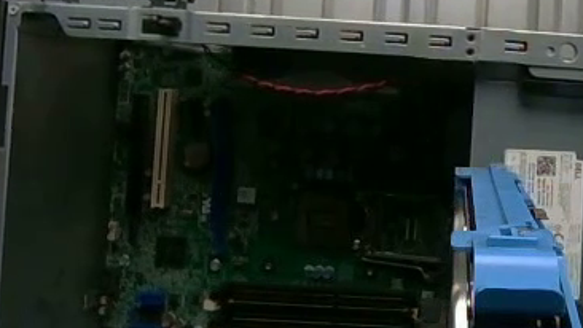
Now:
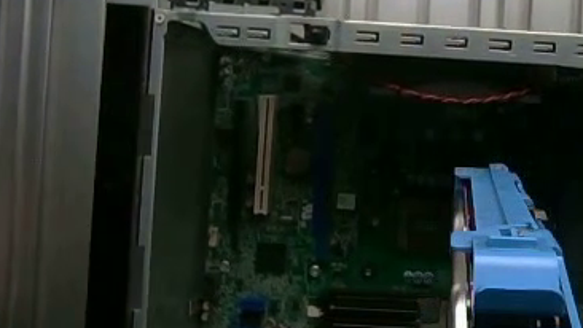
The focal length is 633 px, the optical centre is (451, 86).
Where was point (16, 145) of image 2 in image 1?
out of view
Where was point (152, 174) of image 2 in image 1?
[4, 165]
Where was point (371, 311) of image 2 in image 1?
[271, 305]
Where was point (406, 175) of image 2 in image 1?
[307, 169]
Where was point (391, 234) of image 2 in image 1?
[291, 228]
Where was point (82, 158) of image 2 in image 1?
out of view
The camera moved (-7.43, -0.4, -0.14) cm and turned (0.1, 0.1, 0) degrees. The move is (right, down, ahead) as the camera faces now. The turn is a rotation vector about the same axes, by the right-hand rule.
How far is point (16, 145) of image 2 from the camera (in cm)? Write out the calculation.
In image 1: out of view, so can't triangulate
Depth by eye ~ 47.3 cm
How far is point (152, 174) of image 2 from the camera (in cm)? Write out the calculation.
In image 1: (4, 165)
Lens distortion: too large to triangulate
Depth by eye ~ 31.1 cm
